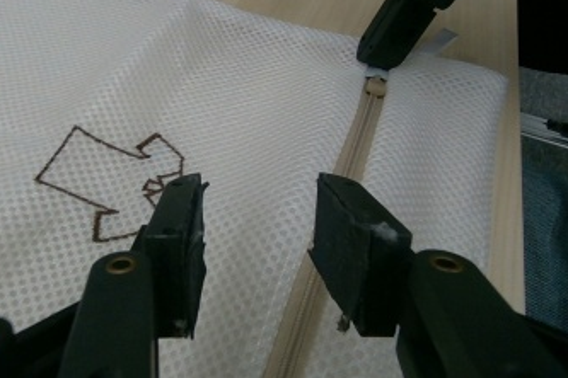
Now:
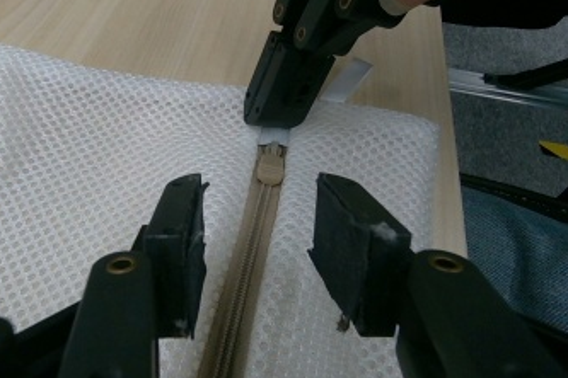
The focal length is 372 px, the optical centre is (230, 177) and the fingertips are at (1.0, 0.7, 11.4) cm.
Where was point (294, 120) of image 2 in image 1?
[396, 58]
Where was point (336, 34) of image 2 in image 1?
out of view
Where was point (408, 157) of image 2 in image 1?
[481, 95]
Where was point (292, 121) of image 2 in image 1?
[394, 60]
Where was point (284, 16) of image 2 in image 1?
out of view
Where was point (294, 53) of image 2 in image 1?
[409, 3]
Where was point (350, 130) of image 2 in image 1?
[437, 73]
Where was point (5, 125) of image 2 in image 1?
[181, 45]
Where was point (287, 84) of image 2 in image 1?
[397, 28]
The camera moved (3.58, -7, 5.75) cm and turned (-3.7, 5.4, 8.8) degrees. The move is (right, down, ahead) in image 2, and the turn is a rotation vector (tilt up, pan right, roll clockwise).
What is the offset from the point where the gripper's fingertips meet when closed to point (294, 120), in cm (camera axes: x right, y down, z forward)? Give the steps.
Same point in image 1: (396, 58)
Lens distortion: small
With the camera's turn undone = (396, 58) rotated by (3.7, -5.4, -8.8) degrees = (338, 14)
Shift in y = 14 - 120 = -106 px
Pixels from centre = 14 - 177 = -163 px
Depth = (focal length × move down - pixels from centre × move ahead) / shift = (372 × (-7) - (-163) × 5.75) / (-106) = (-2604 - (-937.25)) / (-106) = -1666.75 / (-106) = 15.7 cm
Right of the camera = (x - centre x) × depth / focal length = (294 - 230) × 15.7 / 372 = 2.7 cm
Down from the camera = (y - centre y) × depth / focal length = (120 - 177) × 15.7 / 372 = -2.4 cm
Offset = (right, down, depth) - fingertips = (2.7, -2.4, 15.7) - (1.0, 0.7, 11.4) = (1.7, -3.1, 4.3) cm
Between the fingers? no
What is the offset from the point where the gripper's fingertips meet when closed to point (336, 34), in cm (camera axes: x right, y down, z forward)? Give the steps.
Same point in image 1: out of view, so can't triangulate
Estimated depth ≈ 12.3 cm
Right of the camera = (x - centre x) × depth / focal length = (336 - 230) × 12.3 / 372 = 3.5 cm
Down from the camera = (y - centre y) × depth / focal length = (34 - 177) × 12.3 / 372 = -4.7 cm
Offset = (right, down, depth) - fingertips = (3.5, -4.7, 12.3) - (1.0, 0.7, 11.4) = (2.5, -5.4, 0.9) cm
Between the fingers? no
